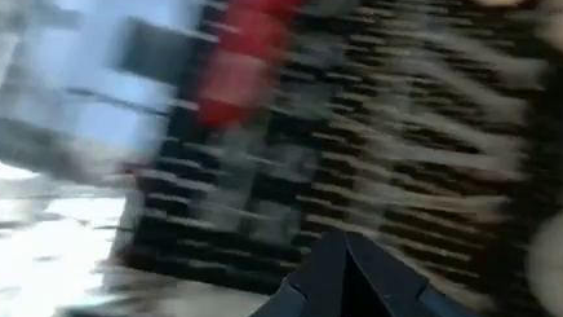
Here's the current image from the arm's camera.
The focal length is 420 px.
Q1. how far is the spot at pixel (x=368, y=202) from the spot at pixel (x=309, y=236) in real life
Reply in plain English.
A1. The spot at pixel (x=309, y=236) and the spot at pixel (x=368, y=202) are 0.054 m apart.

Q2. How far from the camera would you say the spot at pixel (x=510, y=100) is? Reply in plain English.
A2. The spot at pixel (x=510, y=100) has a depth from the camera of 0.365 m.

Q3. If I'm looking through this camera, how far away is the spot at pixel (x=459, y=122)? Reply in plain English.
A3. The z-distance from the camera to the spot at pixel (x=459, y=122) is 0.348 m.

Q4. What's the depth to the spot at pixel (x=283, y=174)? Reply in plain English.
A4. The spot at pixel (x=283, y=174) appears at a camera distance of 0.306 m.

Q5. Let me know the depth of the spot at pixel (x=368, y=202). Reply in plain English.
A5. The distance between the lens and the spot at pixel (x=368, y=202) is 0.318 m.

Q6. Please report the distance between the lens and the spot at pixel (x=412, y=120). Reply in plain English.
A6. Seen from the camera, the spot at pixel (x=412, y=120) lies at a depth of 0.336 m.

